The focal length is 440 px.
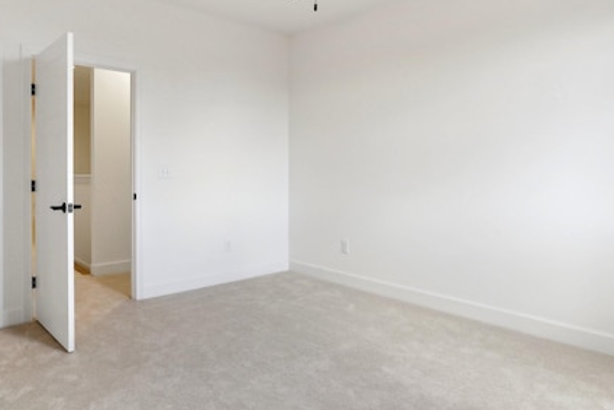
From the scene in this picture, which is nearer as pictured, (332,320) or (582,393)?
(582,393)

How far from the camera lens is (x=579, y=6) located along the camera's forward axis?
9.32ft

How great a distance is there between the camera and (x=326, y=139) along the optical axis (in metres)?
4.50

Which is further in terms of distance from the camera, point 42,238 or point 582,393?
point 42,238

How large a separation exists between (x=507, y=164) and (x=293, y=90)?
96.1 inches

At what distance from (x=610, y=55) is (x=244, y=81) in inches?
120

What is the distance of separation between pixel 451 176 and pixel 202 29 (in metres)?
2.63

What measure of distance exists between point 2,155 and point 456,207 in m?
3.42

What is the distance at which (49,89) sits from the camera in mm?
2843

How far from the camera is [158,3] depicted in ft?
12.3

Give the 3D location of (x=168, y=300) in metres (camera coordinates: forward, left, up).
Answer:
(3.80, 1.19, -0.81)

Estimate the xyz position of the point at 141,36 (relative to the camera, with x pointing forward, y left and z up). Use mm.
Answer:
(3662, 1436, 1454)

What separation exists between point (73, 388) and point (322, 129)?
3.16 metres

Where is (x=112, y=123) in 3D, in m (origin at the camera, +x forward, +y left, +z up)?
(4.70, 2.14, 0.90)

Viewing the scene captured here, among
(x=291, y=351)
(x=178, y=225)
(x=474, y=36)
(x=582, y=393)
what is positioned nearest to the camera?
(x=582, y=393)

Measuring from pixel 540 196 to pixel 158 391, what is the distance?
2685 millimetres

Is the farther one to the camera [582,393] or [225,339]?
[225,339]

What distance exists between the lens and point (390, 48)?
12.8 ft

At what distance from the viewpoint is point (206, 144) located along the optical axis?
419 cm

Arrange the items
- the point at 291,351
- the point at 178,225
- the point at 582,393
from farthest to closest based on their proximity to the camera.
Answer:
the point at 178,225 → the point at 291,351 → the point at 582,393

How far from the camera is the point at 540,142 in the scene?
307 centimetres

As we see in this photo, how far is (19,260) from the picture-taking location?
317 cm

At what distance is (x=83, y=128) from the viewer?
5.56 m
